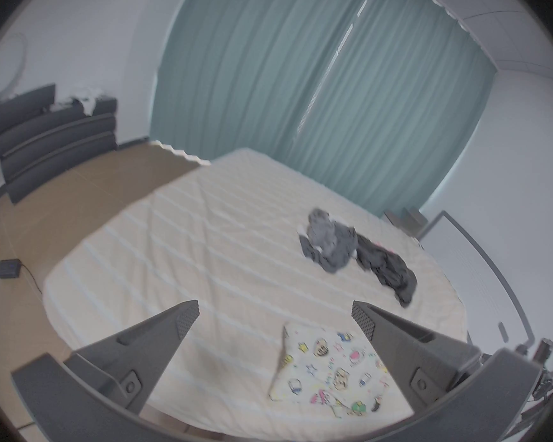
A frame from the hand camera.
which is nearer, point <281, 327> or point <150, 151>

point <281, 327>

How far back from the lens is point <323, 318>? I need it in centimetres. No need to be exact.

41

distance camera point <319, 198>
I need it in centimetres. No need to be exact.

109

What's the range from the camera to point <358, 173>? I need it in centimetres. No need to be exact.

153

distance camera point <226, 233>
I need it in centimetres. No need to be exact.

52

